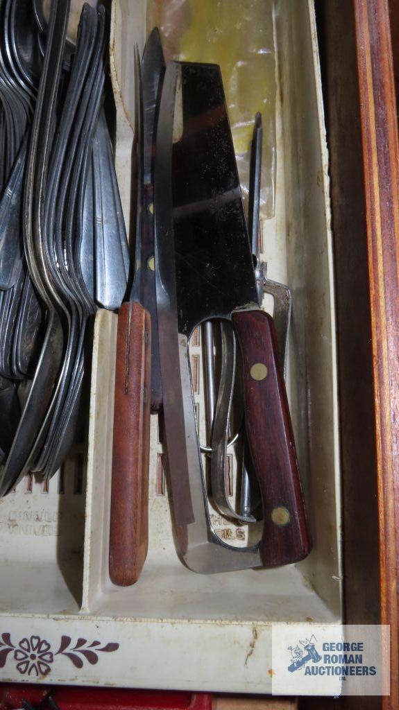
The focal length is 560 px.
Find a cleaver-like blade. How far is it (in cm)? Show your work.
Location: (218, 293)
Endpoints: (182, 66), (246, 566)
Apparent span = √((246 - 182)² + (566 - 66)²) = 504 px
Actual span ≈ 23.9 cm
Depth = focal length × actual span / apparent span = 560 × 23.9 / 504 = 26.6 cm
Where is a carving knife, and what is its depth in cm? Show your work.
Location: (139, 352)
Endpoints: (126, 582), (152, 32)
Apparent span = √((152 - 126)² + (582 - 32)²) = 551 px
Actual span ≈ 24.1 cm
Depth = focal length × actual span / apparent span = 560 × 24.1 / 551 = 24.5 cm
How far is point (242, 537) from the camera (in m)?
0.266
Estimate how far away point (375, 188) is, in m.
0.212
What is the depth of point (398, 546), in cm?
18.9
